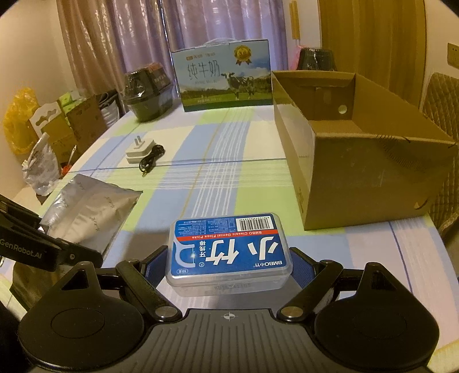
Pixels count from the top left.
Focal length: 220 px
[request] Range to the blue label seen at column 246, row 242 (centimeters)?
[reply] 12.9 centimeters.
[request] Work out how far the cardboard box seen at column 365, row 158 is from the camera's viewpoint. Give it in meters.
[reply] 0.177 meters.
